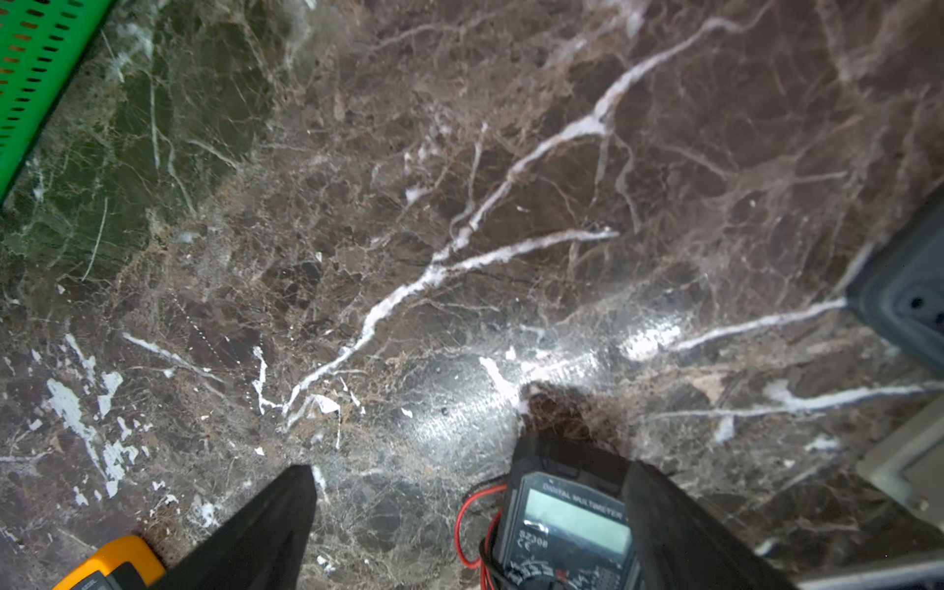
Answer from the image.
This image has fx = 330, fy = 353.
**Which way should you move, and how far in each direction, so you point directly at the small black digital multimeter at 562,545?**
About 4.3 cm to the right and 7.8 cm down.

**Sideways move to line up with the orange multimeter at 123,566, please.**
27.6 cm to the left, approximately.

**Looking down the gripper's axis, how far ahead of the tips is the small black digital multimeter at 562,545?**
Still 2.7 cm.

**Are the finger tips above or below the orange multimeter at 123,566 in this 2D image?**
The finger tips appear above the orange multimeter at 123,566 in the 2D image.

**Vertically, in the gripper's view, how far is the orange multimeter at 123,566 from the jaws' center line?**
About 20.9 cm down.

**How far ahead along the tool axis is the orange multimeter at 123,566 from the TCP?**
Estimated 8.0 cm.

